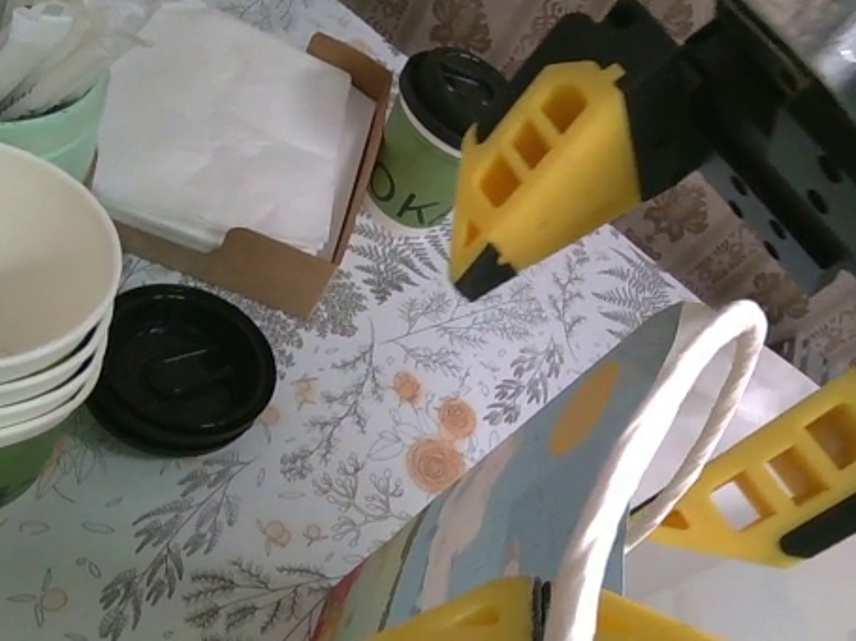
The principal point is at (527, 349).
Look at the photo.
Q: Tell me the coordinates of the green cup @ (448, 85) in the camera's frame of reference, where the axes are x right, y up, z backward, in cm.
A: -5.0, 16.7, -46.3
Q: Tell me the coordinates of the black lid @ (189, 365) in the camera's frame of reference, where the axes are x right, y up, z backward, in cm.
A: -17.6, -0.9, -38.0
